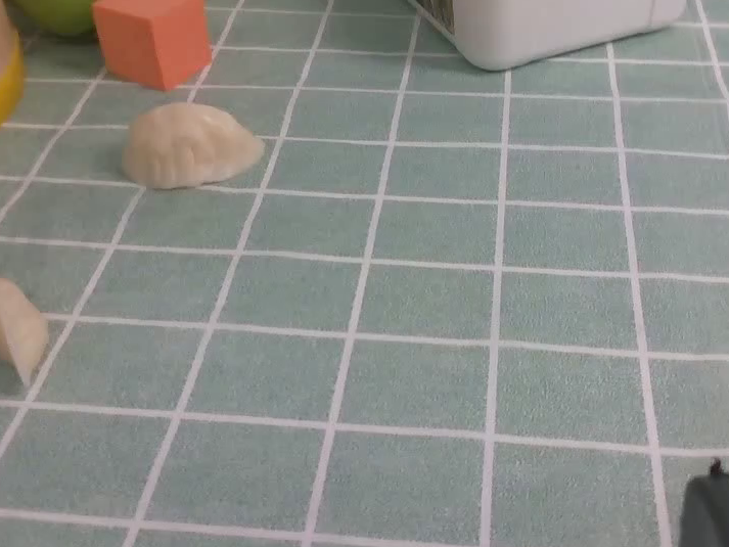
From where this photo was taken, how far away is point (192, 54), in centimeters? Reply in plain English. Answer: The depth of point (192, 54) is 45 centimetres.
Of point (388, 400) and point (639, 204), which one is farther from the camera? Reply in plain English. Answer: Of the pair point (639, 204) and point (388, 400), the one farther out is point (639, 204).
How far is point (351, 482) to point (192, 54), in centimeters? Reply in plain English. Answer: The distance separating point (351, 482) and point (192, 54) is roughly 26 centimetres.
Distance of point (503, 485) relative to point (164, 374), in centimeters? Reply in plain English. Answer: Going straight from point (164, 374) to point (503, 485) covers 11 centimetres.
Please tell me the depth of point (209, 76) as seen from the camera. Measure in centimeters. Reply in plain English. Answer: Point (209, 76) sits 45 centimetres from the camera.
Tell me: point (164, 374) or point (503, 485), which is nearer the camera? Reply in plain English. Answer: Depth-wise, of point (164, 374) and point (503, 485), the nearer is point (503, 485).
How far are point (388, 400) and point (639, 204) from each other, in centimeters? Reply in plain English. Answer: The estimated distance from point (639, 204) to point (388, 400) is 14 centimetres.
